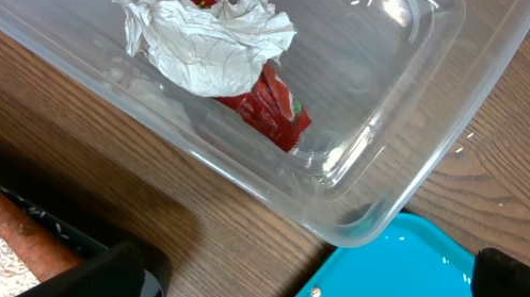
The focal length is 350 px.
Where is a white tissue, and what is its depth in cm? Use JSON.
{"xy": [212, 46], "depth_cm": 20.0}
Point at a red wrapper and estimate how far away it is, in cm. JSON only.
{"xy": [269, 108], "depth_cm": 22.8}
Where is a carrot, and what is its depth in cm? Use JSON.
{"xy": [48, 259], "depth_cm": 22.8}
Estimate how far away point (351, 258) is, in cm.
27.1
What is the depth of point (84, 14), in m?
0.24
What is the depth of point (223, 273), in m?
0.27
